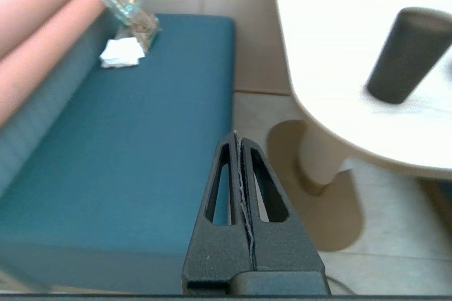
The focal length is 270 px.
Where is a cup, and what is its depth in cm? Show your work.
Position in the image: (412, 55)
Opposite edges: (388, 34), (430, 69)
Size in the image = √((430 - 388)² + (69 - 34)²) = 55 px
Actual size ≈ 7.6 cm
Distance = focal length × actual size / size in the image = 270 × 7.6 / 55 = 37.3 cm
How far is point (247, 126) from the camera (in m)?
1.477
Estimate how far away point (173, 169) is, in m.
0.688
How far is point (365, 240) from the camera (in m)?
1.056
